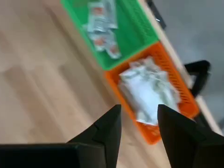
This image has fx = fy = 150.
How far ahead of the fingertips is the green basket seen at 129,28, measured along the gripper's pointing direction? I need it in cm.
23.1 centimeters ahead.
